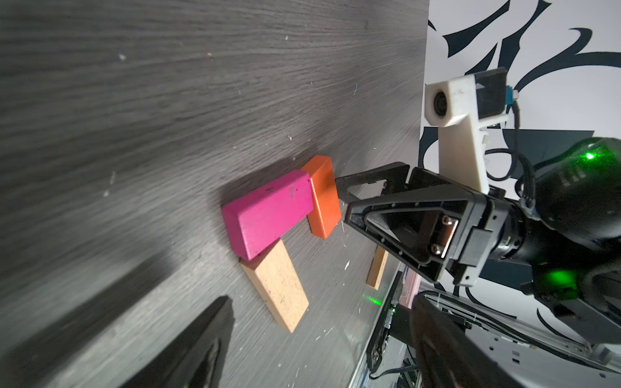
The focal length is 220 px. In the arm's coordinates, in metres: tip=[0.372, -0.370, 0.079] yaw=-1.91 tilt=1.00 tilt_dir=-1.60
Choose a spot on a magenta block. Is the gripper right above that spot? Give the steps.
Magenta block: at (259, 216)
Spot straight below the gripper: (235, 267)
Error right in the picture ≈ 0.008 m
Error up in the picture ≈ 0.029 m
Picture right, in the arm's axes = (cos(yaw), sin(yaw)) = (cos(-1.91), sin(-1.91)) = (-0.333, -0.943)
Picture up, in the arm's axes = (-sin(yaw), cos(yaw)) = (0.943, -0.333)
Move = error right × picture right + error up × picture up = 0.008 × (-0.333, -0.943) + 0.029 × (0.943, -0.333) = (0.025, -0.017) m
New position = tip + move = (0.372, -0.370) + (0.025, -0.017) = (0.397, -0.387) m
Length of the move = √(0.025² + (-0.017)²) = 0.030 m
Lined up (within 0.02 m)? 0.030 ≥ 0.02, so no
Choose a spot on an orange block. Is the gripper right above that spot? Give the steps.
Orange block: at (324, 217)
Spot straight below the gripper: (235, 267)
Error right in the picture ≈ 0.072 m
Error up in the picture ≈ 0.010 m
Picture right, in the arm's axes = (cos(yaw), sin(yaw)) = (cos(-1.91), sin(-1.91)) = (-0.333, -0.943)
Picture up, in the arm's axes = (-sin(yaw), cos(yaw)) = (0.943, -0.333)
Move = error right × picture right + error up × picture up = 0.072 × (-0.333, -0.943) + 0.010 × (0.943, -0.333) = (-0.015, -0.071) m
New position = tip + move = (0.372, -0.370) + (-0.015, -0.071) = (0.357, -0.441) m
Length of the move = √((-0.015)² + (-0.071)²) = 0.073 m
Lined up (within 0.02 m)? 0.073 ≥ 0.02, so no
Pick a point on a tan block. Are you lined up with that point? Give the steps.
Tan block: at (270, 271)
Spot straight below the gripper: (235, 267)
Error right in the picture ≈ 0.016 m
Error up in the picture ≈ -0.007 m
Picture right, in the arm's axes = (cos(yaw), sin(yaw)) = (cos(-1.91), sin(-1.91)) = (-0.333, -0.943)
Picture up, in the arm's axes = (-sin(yaw), cos(yaw)) = (0.943, -0.333)
Move = error right × picture right + error up × picture up = 0.016 × (-0.333, -0.943) + (-0.007) × (0.943, -0.333) = (-0.012, -0.013) m
New position = tip + move = (0.372, -0.370) + (-0.012, -0.013) = (0.360, -0.383) m
Length of the move = √((-0.012)² + (-0.013)²) = 0.018 m
Lined up (within 0.02 m)? 0.018 < 0.02, so yes
